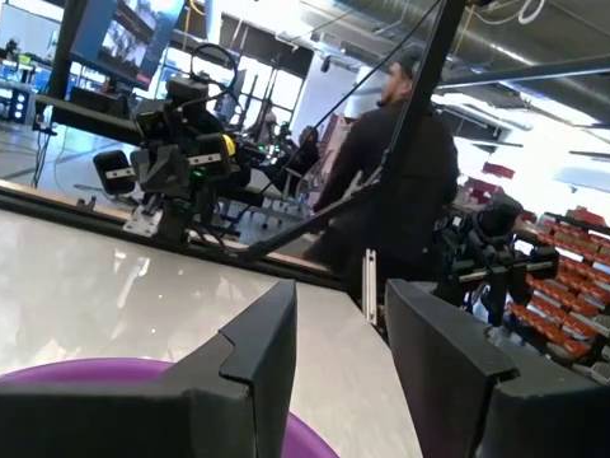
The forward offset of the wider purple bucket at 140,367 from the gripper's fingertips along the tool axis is 0.04 m.
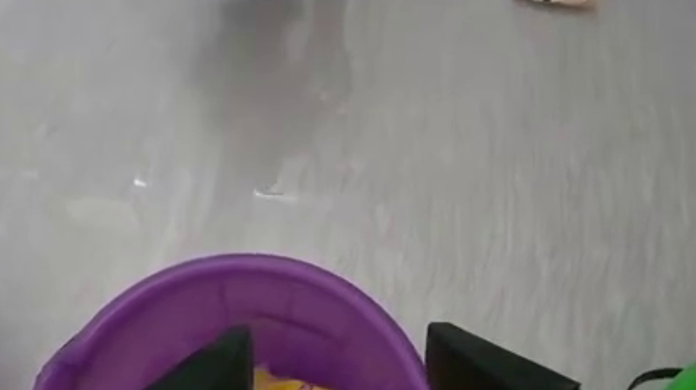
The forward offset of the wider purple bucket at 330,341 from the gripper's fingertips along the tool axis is 0.15 m.
